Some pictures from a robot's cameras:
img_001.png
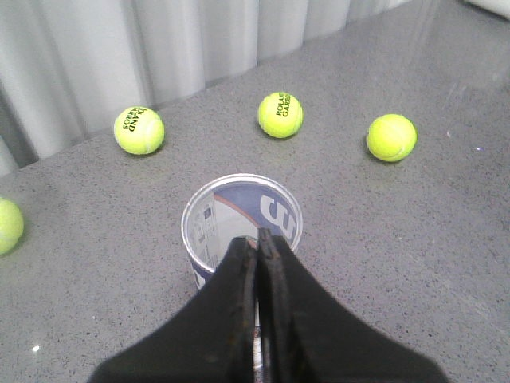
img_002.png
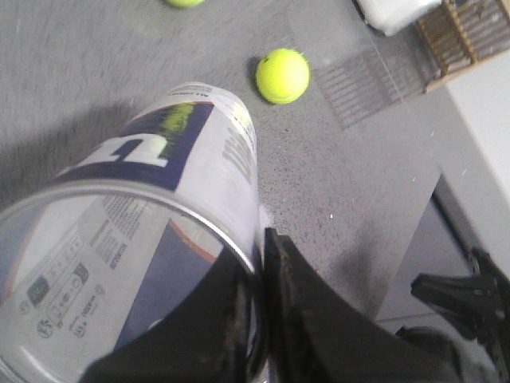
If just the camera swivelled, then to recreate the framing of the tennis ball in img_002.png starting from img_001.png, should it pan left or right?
left
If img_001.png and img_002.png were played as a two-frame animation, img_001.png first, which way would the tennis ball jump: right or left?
right
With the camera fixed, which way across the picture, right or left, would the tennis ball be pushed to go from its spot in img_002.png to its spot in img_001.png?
left
